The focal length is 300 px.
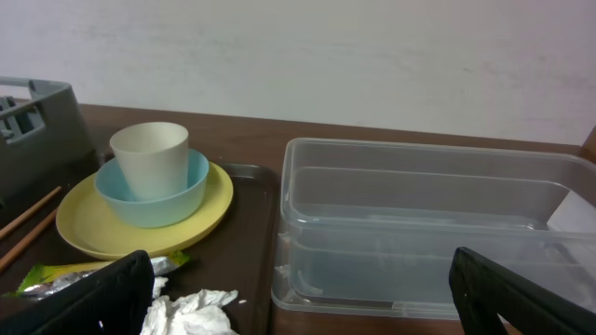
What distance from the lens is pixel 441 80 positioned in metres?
0.540

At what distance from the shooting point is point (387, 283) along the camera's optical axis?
25.0 cm

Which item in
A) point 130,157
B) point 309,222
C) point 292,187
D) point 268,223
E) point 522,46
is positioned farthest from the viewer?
point 522,46

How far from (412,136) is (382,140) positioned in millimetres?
68

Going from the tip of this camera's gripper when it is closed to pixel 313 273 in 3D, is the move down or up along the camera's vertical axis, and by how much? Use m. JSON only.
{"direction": "down", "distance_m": 0.053}

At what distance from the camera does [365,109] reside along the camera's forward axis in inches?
22.82

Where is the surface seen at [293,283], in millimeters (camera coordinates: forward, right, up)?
(264, -1, -103)

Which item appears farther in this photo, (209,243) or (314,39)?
(314,39)

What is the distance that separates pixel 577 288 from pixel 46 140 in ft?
1.935

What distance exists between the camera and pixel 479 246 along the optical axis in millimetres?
224

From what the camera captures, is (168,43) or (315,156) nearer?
(315,156)

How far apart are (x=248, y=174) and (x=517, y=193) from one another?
336 millimetres

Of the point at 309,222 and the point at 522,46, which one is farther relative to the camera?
the point at 522,46

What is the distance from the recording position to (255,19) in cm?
51.2

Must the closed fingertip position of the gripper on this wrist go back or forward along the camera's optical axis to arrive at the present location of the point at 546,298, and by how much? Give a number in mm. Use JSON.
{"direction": "back", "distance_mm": 29}

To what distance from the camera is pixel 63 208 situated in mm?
314

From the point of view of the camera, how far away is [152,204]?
0.967 feet

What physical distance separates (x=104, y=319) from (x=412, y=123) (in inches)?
23.38

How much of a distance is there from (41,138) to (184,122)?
22.6 centimetres

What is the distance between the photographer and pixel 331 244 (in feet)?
0.737

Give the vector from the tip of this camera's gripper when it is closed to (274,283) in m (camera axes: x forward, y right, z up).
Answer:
(0.179, -0.019, -0.072)

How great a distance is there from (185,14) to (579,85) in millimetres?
699

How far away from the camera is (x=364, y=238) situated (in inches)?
8.66

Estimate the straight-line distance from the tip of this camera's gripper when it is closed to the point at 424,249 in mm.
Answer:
167

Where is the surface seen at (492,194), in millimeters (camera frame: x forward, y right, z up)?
(355, 233, -33)

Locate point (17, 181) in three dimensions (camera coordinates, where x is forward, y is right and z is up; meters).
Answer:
(0.348, -0.323, -0.018)

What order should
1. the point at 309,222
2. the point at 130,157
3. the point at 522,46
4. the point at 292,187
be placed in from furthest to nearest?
the point at 522,46, the point at 130,157, the point at 292,187, the point at 309,222
